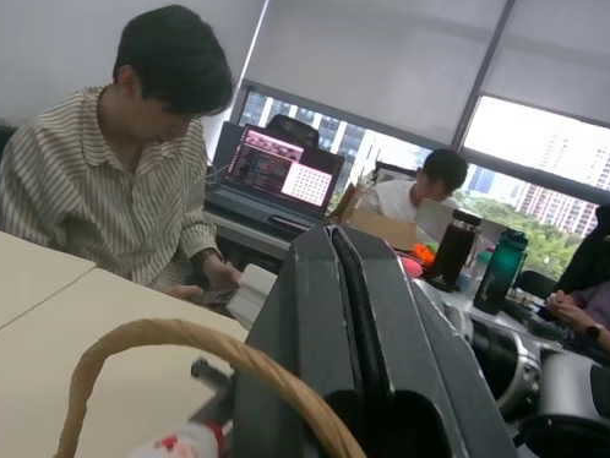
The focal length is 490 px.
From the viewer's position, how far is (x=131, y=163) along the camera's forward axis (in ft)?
3.06

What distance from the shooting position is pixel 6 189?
878mm

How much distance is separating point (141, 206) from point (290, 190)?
83.0 cm

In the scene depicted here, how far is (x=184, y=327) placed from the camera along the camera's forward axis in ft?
0.22

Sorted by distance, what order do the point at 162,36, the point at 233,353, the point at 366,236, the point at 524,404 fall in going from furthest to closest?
the point at 162,36 > the point at 524,404 > the point at 366,236 > the point at 233,353

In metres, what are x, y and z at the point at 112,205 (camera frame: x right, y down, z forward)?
(-0.380, -0.046, 0.933)

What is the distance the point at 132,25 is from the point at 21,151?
1.040ft

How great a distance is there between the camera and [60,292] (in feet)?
1.95

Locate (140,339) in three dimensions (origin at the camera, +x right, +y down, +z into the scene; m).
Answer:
(-0.025, 0.017, 0.072)

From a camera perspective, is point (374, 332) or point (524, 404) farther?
point (524, 404)

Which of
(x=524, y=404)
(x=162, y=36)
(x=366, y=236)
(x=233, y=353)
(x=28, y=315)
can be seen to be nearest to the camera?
(x=233, y=353)

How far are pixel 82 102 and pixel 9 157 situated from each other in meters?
0.17

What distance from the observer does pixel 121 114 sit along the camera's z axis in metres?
0.84

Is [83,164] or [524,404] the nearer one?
[524,404]

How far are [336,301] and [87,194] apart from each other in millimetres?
929

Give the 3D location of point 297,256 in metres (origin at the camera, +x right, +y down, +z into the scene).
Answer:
(-0.001, 0.005, 0.080)

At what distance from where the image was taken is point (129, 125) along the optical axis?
2.781 ft

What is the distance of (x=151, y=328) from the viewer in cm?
7.0

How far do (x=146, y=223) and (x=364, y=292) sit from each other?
1.00 metres

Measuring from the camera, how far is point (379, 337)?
6.5 centimetres

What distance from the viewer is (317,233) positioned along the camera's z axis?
91 mm

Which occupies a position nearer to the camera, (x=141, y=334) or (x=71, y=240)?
(x=141, y=334)
